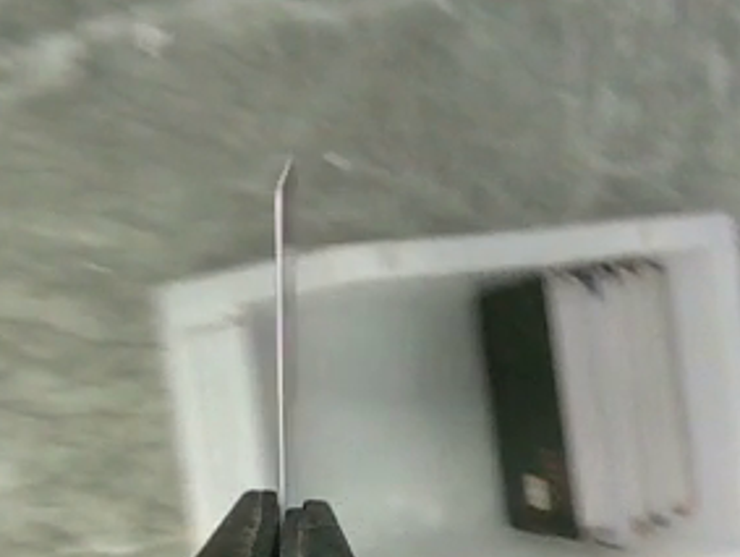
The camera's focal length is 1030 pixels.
Comparing how far pixel (x=626, y=24) and pixel (x=56, y=249) are from the camera, the nearer is pixel (x=56, y=249).
The estimated depth of pixel (x=655, y=521) from the camera is 336 millimetres.
The distance from the camera to pixel (x=77, y=95) is 344 millimetres.
Pixel (x=435, y=349) lies at a distance from pixel (x=330, y=220) of about 61 millimetres.
Pixel (x=330, y=220) is at a depth of 373 millimetres.
The distance from pixel (x=626, y=24) to pixel (x=631, y=432) is 185 millimetres.
The distance between the camera and pixel (x=631, y=432) comes out to 336 millimetres.
